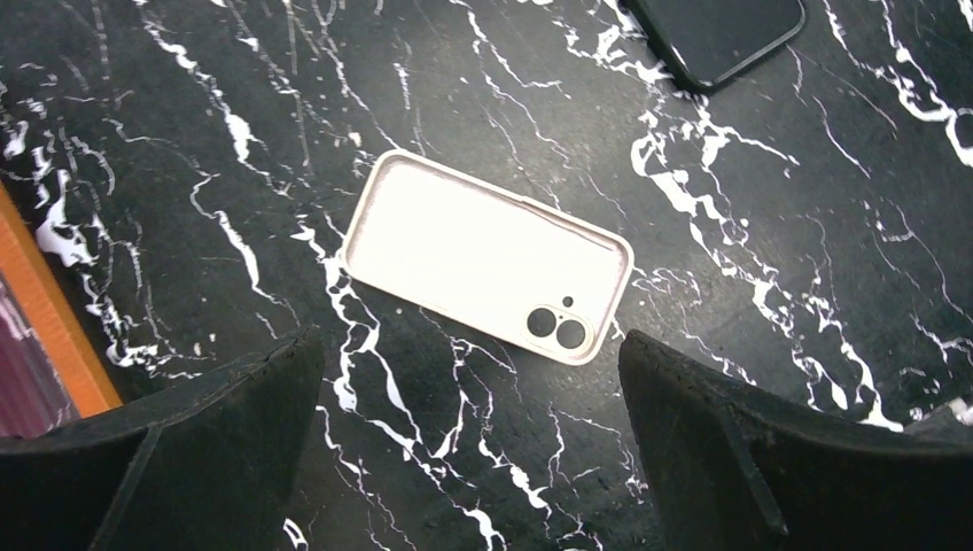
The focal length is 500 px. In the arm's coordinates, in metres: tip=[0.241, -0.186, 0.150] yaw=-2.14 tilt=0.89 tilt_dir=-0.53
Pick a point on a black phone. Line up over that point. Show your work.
Black phone: pixel (710, 35)
Going straight down, the gripper lands at: (481, 313)
Error right in the image ≈ 0.122 m
Error up in the image ≈ 0.149 m
Image right, in the arm's axes = (cos(yaw), sin(yaw)) = (cos(-2.14), sin(-2.14)) = (-0.539, -0.842)
Image up, in the arm's axes = (-sin(yaw), cos(yaw)) = (0.842, -0.539)
Move = error right × image right + error up × image up = 0.122 × (-0.539, -0.842) + 0.149 × (0.842, -0.539) = (0.060, -0.183) m
Goal = tip + move = (0.241, -0.186) + (0.060, -0.183) = (0.301, -0.369) m
Length of the move = √(0.060² + (-0.183)²) = 0.193 m
Lined up before moving (within 0.02 m)? 0.193 ≥ 0.02, so no
